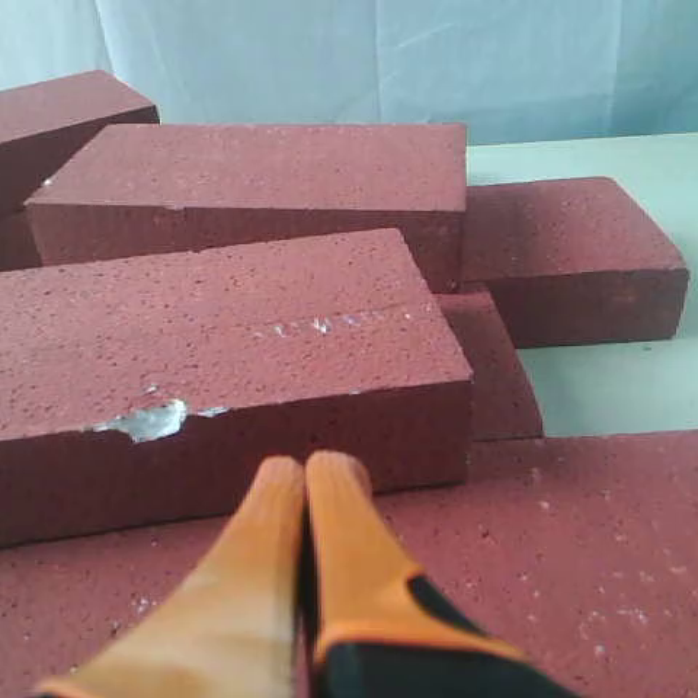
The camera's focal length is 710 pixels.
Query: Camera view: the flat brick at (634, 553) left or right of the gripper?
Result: right
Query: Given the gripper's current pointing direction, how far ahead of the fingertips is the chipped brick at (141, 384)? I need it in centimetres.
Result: about 12.7 cm
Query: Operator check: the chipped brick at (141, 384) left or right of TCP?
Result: left
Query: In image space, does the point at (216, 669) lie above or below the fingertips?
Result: below
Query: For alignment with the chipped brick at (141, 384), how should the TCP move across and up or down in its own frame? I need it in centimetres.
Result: left by 5.8 cm, down by 3.8 cm
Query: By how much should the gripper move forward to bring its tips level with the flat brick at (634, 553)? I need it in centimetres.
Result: about 10.0 cm
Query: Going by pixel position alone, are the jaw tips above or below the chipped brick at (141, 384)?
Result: below
